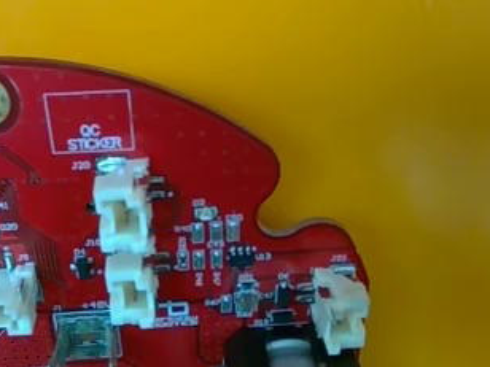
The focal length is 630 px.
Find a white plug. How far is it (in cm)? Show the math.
Position in the image: (341, 312)
Endpoints: (340, 275), (340, 350)
Size in the image = 350 − 275 = 75 px
True size ≈ 1.0 cm
Depth = focal length × true size / size in the image = 630 × 1.0 / 75 = 8.4 cm
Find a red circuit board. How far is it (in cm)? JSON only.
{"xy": [38, 177], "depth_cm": 8.1}
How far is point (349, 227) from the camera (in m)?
0.091
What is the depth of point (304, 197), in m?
0.089
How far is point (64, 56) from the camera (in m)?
0.082
